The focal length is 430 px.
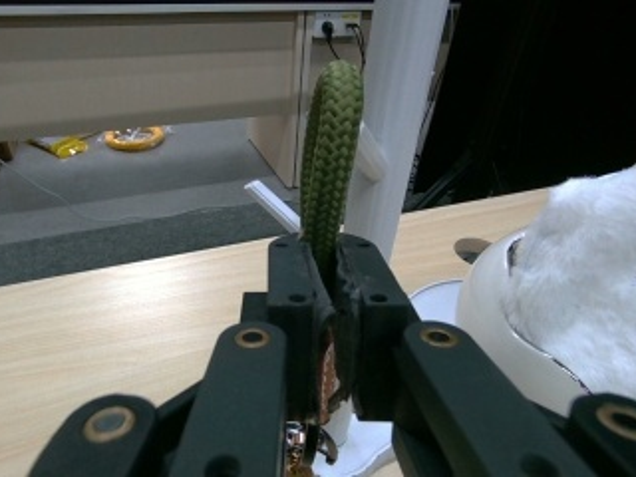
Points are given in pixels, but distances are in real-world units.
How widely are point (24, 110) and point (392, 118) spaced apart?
1.461 m

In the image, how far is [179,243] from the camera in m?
1.437

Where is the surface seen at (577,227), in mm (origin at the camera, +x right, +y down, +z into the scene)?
(121, -5, 211)

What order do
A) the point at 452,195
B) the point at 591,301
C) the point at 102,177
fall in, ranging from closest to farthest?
the point at 591,301 < the point at 452,195 < the point at 102,177

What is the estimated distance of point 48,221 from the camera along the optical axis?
1452mm

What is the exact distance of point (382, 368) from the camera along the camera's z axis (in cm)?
8.2

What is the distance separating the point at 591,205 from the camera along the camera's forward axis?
20.9cm

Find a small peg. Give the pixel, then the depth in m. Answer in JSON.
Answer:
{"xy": [372, 159], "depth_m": 0.135}

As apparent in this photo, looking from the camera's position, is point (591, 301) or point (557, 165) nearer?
point (591, 301)

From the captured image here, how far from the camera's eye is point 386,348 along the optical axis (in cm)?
8.1

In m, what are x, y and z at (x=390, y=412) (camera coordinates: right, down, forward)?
(0.014, 0.034, 0.085)

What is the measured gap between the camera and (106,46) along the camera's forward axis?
121.5cm

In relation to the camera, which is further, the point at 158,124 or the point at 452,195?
the point at 452,195

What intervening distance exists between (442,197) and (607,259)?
132.9cm

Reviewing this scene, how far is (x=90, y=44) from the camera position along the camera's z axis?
1.196 meters

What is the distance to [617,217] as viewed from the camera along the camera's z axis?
0.209 metres

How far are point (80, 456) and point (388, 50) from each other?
0.117 meters

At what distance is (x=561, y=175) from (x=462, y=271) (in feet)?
3.456
